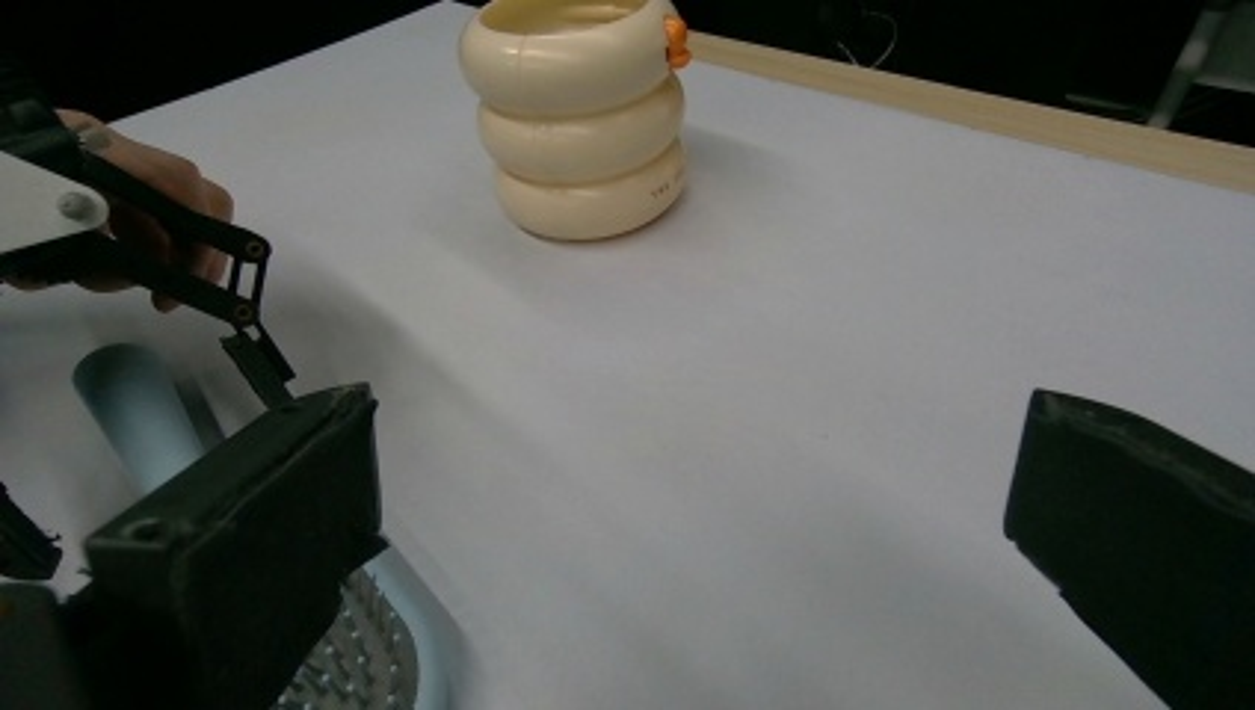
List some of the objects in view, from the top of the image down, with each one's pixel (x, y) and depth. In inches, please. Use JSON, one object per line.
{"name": "cream ribbed cup", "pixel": [581, 116], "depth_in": 10.9}
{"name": "light blue hairbrush", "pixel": [386, 646], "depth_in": 7.4}

